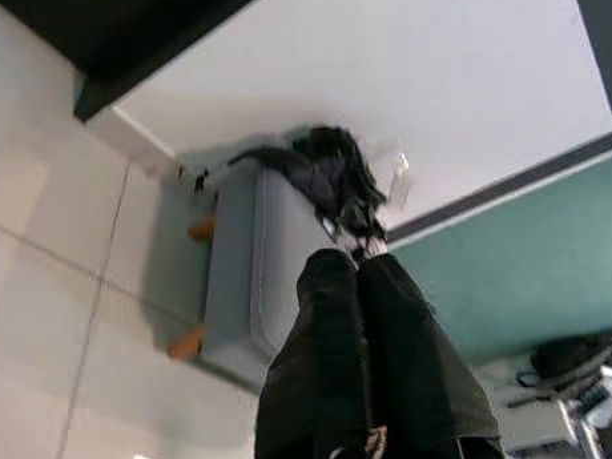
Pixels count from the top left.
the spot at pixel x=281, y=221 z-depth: 106.4 centimeters.
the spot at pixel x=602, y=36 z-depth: 108.2 centimeters.
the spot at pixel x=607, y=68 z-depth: 114.6 centimeters.
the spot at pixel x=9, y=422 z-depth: 84.8 centimeters.
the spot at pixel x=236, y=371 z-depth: 105.9 centimeters.
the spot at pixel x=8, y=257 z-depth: 92.0 centimeters.
